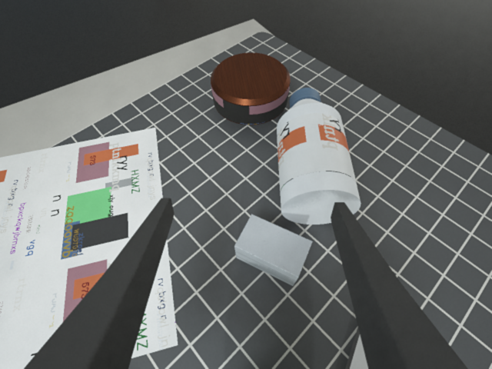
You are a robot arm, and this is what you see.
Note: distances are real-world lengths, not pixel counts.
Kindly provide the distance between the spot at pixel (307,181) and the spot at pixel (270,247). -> About 5cm.
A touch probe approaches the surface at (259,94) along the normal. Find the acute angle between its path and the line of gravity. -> About 1 degree.
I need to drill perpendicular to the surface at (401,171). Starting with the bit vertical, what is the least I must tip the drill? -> About 0 degrees.
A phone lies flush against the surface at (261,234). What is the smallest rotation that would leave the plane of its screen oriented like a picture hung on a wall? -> About 90 degrees.
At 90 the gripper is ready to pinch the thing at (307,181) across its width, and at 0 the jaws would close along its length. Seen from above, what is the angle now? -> About 89 degrees.
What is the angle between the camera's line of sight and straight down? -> About 32 degrees.
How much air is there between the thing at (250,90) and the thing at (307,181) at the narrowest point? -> About 1cm.
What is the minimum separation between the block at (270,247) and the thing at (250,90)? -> About 12cm.
